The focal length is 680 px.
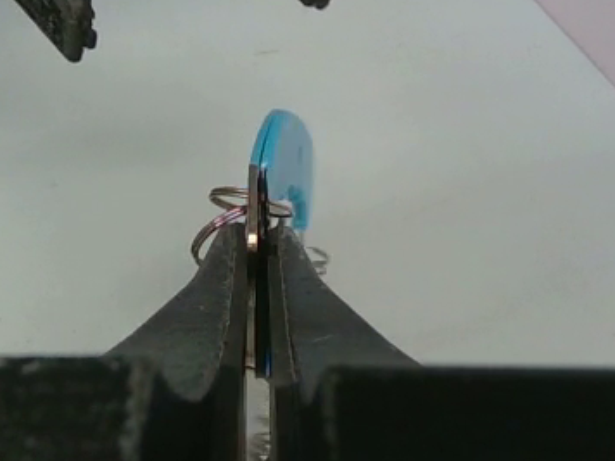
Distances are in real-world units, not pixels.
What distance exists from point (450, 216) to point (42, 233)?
315 millimetres

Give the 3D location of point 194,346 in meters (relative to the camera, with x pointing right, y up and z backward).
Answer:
(-0.014, -0.014, -0.083)

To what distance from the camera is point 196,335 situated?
0.285ft

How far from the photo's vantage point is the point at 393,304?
0.492 meters

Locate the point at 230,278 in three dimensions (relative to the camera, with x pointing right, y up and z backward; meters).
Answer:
(-0.012, -0.008, -0.108)

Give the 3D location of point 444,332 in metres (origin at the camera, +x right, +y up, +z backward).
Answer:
(0.096, -0.071, -0.492)

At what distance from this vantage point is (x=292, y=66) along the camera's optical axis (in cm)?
61.3

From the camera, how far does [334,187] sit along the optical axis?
54.1 cm

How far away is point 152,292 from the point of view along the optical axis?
440 millimetres

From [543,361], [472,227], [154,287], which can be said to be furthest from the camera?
[472,227]

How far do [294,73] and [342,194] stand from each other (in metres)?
0.140

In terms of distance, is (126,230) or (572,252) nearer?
(126,230)

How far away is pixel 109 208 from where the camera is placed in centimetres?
46.6

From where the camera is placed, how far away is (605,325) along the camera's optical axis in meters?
0.543

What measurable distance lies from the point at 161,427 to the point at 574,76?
0.783 m

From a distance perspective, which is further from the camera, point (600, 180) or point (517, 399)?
point (600, 180)

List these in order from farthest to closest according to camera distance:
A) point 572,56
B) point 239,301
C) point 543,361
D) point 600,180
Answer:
1. point 572,56
2. point 600,180
3. point 543,361
4. point 239,301

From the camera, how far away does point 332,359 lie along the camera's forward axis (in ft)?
0.259

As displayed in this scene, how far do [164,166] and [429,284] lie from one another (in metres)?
0.215

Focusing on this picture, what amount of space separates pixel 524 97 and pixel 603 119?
0.299ft

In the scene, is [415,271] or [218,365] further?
[415,271]

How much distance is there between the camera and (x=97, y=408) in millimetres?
34

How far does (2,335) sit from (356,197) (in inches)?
10.93
